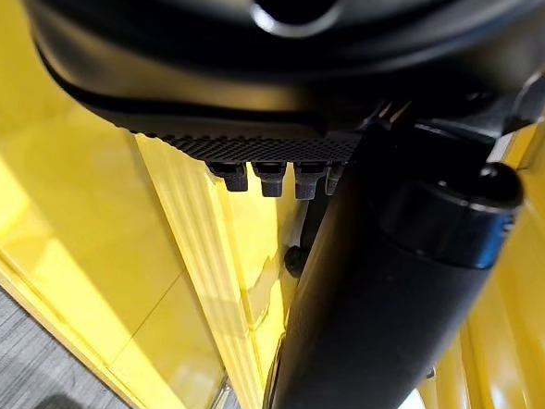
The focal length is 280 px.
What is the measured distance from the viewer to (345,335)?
6.7cm

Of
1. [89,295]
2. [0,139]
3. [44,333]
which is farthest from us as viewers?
[44,333]

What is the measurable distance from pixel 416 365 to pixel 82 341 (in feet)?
2.381

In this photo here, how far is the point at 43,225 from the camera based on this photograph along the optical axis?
1.667 ft

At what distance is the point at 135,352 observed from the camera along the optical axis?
0.729m

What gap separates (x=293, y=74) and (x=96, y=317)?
728 millimetres

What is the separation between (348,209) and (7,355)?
0.894 metres

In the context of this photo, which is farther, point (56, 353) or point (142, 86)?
point (56, 353)

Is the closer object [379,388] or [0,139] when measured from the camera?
[379,388]

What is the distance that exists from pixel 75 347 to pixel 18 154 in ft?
1.292

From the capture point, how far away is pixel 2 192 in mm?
448

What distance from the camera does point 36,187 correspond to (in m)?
0.493

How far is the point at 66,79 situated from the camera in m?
0.068

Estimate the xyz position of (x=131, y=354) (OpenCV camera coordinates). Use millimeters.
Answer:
(-352, 379, 720)

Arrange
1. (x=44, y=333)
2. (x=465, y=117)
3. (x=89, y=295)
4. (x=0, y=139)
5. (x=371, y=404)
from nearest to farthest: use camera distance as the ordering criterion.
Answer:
(x=465, y=117)
(x=371, y=404)
(x=0, y=139)
(x=89, y=295)
(x=44, y=333)

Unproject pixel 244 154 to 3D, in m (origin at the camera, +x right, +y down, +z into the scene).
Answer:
(-0.009, -0.017, 0.095)

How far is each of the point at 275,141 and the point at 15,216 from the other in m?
0.559

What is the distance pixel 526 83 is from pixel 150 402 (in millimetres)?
1026

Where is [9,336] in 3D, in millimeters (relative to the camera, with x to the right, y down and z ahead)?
(-579, 292, 642)

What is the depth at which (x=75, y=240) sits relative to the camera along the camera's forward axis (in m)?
0.561

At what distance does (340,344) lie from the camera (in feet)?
0.223

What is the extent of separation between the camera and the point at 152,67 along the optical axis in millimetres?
58
